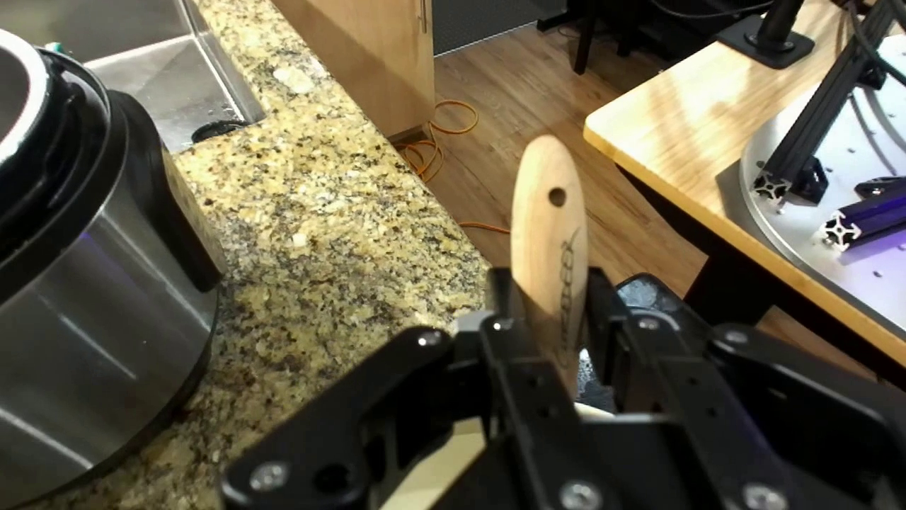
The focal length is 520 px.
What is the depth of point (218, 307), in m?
0.383
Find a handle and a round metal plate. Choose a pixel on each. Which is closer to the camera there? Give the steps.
Handle: at (548, 232), depth: about 14.7 cm
Round metal plate: at (860, 153), depth: about 46.9 cm
Depths: 14.7 < 46.9
Closer: handle
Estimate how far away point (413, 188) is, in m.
0.504
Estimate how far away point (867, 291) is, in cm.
38.3
